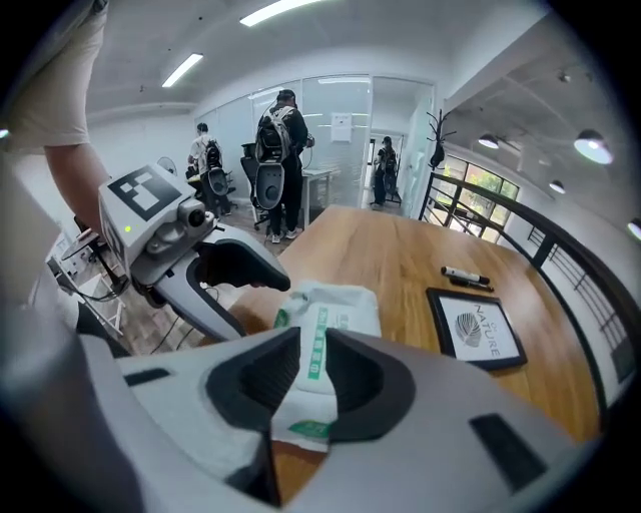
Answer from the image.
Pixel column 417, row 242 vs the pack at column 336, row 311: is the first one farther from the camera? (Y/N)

Y

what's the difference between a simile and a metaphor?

a simile compares things using words like "like" or "as", while a metaphor says one thing is another.

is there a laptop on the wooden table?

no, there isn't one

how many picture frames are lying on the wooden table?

one

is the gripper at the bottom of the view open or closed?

partly open, around the pack

